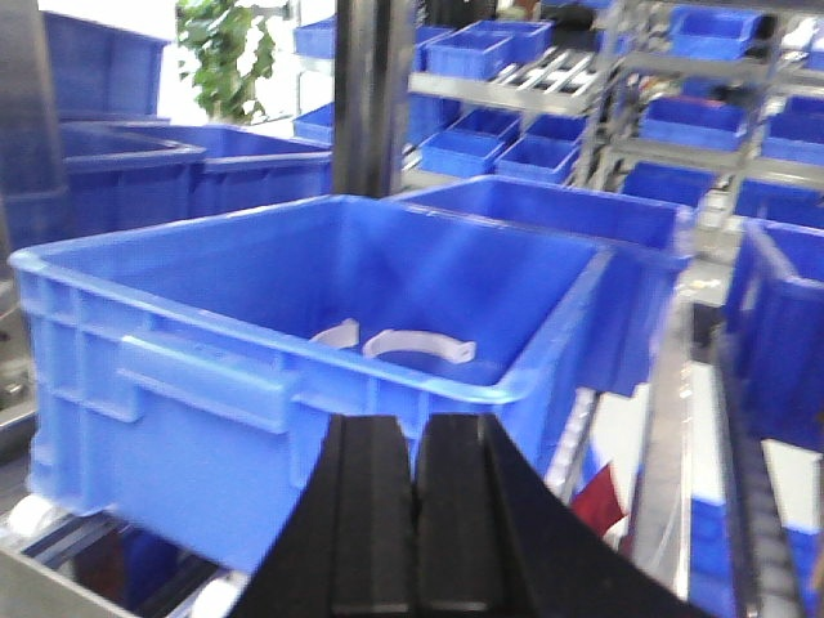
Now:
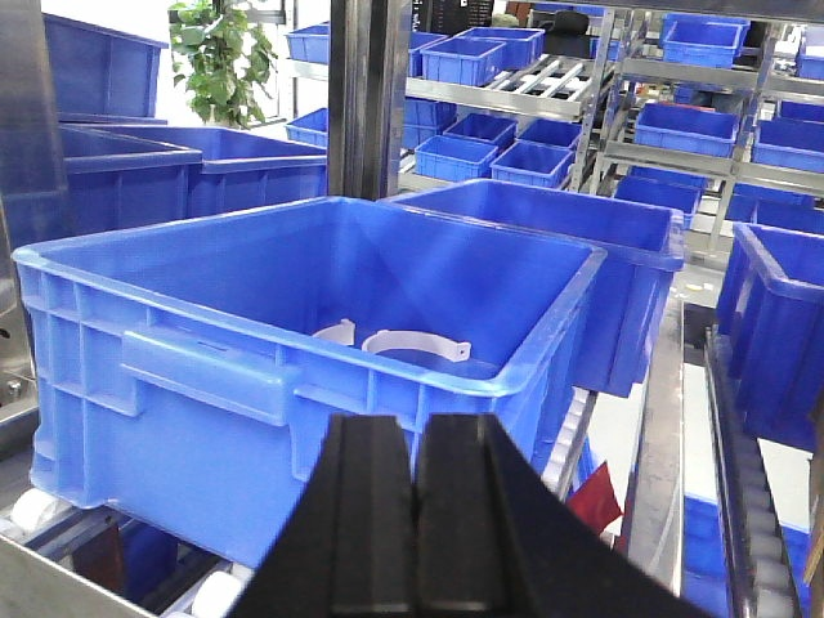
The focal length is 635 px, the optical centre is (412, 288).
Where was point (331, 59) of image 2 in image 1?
[336, 54]
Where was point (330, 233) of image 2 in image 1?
[333, 232]
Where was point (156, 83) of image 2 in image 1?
[159, 80]
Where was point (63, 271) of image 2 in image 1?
[61, 274]
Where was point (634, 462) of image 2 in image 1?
[638, 465]
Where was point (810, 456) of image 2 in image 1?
[818, 457]
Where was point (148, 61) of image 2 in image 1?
[152, 58]
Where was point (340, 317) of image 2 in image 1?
[343, 317]
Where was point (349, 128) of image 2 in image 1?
[354, 124]
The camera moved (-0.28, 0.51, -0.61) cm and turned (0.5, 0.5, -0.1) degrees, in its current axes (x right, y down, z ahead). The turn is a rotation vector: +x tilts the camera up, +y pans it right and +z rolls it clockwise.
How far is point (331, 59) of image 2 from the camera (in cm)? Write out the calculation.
In image 1: (336, 54)
Lens distortion: small
Corrected for the turn = (336, 54) rotated by (-0.5, -0.5, 0.1) degrees = (331, 60)
Parallax in y = 60 - 59 = 1 px, too small to triangulate
Depth by eye ≈ 95.8 cm
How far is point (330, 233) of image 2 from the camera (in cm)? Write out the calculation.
In image 1: (333, 232)
Lens distortion: small
Corrected for the turn = (333, 232) rotated by (-0.5, -0.5, 0.1) degrees = (328, 237)
Parallax in y = 237 - 233 = 4 px, too small to triangulate
Depth by eye ≈ 73.2 cm
